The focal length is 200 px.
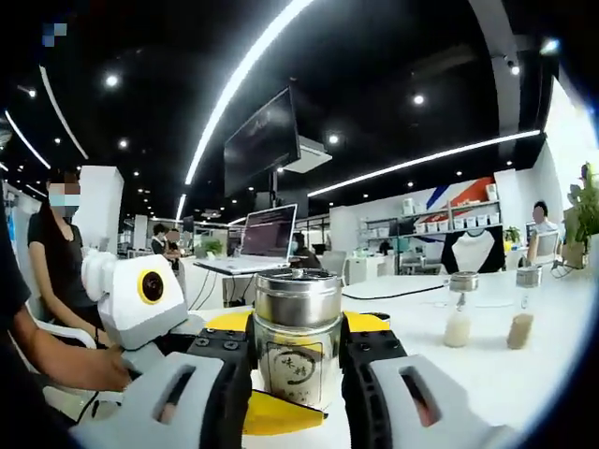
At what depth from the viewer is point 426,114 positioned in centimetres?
231.6

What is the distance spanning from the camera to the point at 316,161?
3.363 meters

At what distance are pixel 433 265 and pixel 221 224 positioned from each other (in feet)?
20.403

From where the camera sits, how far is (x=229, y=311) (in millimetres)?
482

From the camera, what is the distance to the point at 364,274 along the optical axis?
3219mm

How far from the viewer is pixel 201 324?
14.8 centimetres

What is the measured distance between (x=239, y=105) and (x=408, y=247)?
3.960 metres

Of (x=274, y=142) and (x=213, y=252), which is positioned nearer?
(x=274, y=142)

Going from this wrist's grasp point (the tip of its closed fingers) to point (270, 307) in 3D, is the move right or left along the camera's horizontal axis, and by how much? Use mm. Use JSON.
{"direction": "left", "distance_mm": 24}

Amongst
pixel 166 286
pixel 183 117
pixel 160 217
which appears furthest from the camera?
pixel 160 217

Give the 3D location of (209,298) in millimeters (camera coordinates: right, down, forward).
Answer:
(-857, 726, 1681)

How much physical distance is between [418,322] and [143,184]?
6600 millimetres

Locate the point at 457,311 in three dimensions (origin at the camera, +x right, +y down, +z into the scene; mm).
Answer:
(243, 134, 205)

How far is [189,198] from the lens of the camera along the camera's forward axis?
599.4cm

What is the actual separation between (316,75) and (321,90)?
29.2 cm

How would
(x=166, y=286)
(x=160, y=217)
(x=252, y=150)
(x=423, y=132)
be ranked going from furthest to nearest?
(x=160, y=217), (x=423, y=132), (x=252, y=150), (x=166, y=286)

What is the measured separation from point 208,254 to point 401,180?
16.269 feet

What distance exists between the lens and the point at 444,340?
21.7 cm

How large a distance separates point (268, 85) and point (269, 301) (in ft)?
9.428

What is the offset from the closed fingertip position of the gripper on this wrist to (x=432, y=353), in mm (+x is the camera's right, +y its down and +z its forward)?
(196, 143, 72)

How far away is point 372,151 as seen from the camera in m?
3.690

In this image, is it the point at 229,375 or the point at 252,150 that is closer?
the point at 229,375

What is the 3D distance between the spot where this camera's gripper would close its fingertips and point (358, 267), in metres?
3.439

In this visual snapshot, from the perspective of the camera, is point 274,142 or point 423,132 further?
point 423,132

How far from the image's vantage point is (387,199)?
532.4 centimetres

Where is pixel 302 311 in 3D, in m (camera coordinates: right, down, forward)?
(0.002, 0.040, 0.083)

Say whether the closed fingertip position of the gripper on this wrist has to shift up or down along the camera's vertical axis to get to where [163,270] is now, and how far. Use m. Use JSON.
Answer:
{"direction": "up", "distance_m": 0.020}
